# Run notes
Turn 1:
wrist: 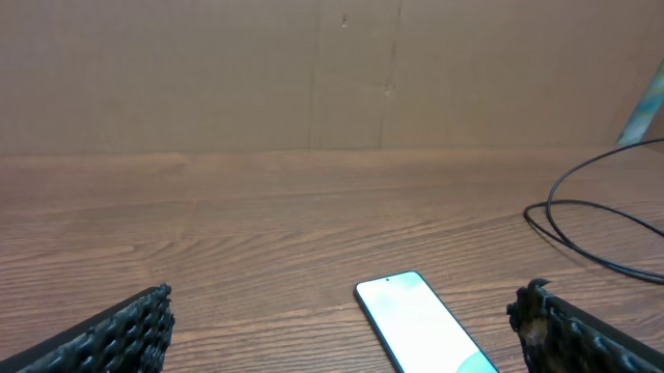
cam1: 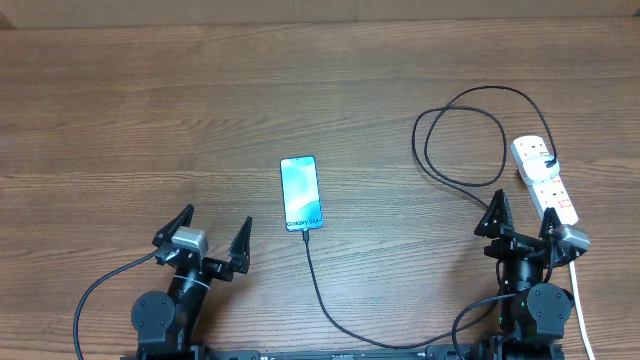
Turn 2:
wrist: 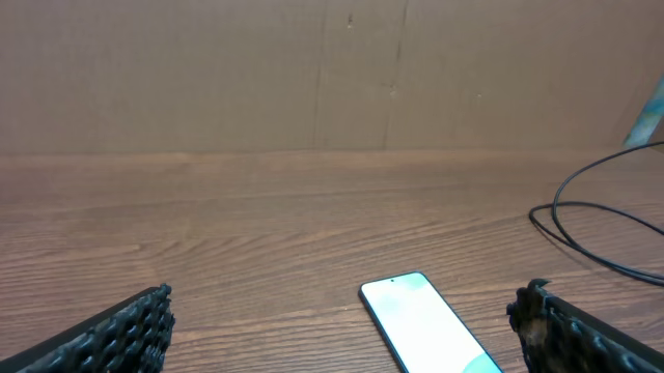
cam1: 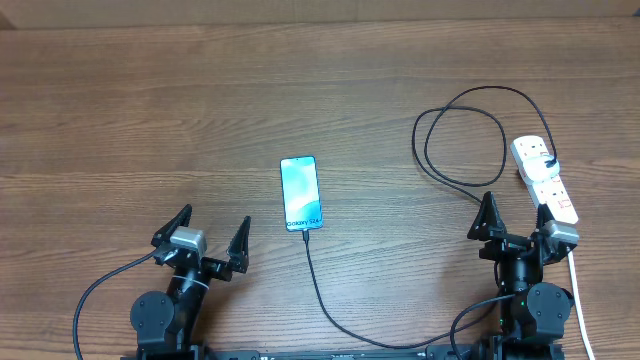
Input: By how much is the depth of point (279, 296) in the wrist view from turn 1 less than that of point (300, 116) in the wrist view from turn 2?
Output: 28.7 centimeters.
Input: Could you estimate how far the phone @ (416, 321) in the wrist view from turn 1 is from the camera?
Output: Approx. 30.5 centimeters.
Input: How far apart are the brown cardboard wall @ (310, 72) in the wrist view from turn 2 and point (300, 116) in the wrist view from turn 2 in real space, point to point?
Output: Approx. 7.9 centimeters.
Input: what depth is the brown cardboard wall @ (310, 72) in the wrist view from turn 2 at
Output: Approx. 57.7 centimeters.
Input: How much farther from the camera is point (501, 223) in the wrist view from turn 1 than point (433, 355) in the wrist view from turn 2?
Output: 19.5 centimeters.
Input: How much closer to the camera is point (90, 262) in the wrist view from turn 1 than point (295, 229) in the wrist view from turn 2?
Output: 8.1 centimeters.
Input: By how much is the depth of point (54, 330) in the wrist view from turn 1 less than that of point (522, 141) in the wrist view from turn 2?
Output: 50.3 centimeters.
